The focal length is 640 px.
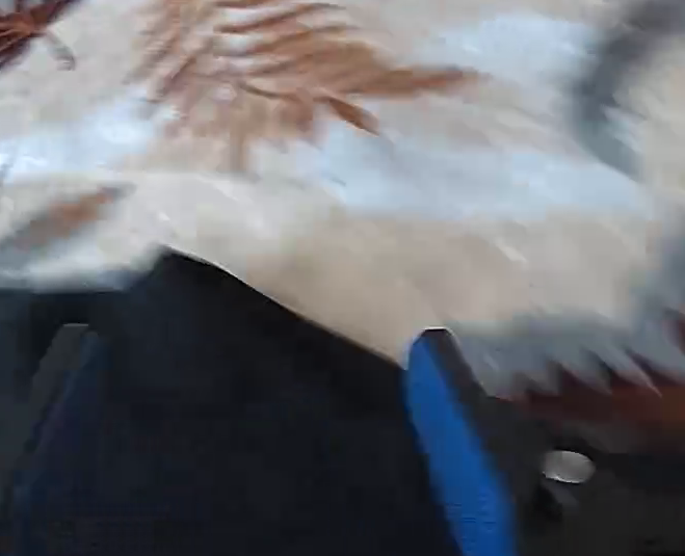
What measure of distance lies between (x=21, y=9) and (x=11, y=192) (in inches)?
5.68

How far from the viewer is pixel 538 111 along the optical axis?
23.9 centimetres

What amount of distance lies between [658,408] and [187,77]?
23.9 cm

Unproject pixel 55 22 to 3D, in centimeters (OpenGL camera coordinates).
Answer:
(-16.1, 14.2, -31.3)

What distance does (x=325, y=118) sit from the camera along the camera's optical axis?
250 millimetres

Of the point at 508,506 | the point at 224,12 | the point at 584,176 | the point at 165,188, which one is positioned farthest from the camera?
the point at 224,12

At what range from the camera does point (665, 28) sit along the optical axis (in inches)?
9.59

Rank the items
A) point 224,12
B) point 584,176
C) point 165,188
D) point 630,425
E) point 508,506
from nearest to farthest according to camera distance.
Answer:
point 508,506, point 630,425, point 584,176, point 165,188, point 224,12

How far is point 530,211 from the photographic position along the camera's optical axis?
22.2 centimetres

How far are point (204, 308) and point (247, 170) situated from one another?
6.4cm

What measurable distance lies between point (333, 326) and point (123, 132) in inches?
5.35

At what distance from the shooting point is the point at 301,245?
0.229 m

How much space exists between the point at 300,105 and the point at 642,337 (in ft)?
0.528

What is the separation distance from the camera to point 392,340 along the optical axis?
0.212 meters

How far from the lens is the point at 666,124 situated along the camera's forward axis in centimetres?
22.5

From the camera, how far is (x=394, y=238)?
0.734 feet

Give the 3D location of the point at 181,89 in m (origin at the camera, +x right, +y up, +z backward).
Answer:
(-0.073, 0.085, -0.274)

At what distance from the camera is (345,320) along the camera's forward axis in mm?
217

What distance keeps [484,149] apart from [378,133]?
0.137ft

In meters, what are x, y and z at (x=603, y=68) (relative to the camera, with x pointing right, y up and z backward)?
(0.112, 0.083, -0.242)

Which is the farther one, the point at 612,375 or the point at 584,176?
the point at 584,176

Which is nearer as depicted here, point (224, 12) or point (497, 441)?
point (497, 441)

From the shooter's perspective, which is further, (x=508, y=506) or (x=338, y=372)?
(x=338, y=372)
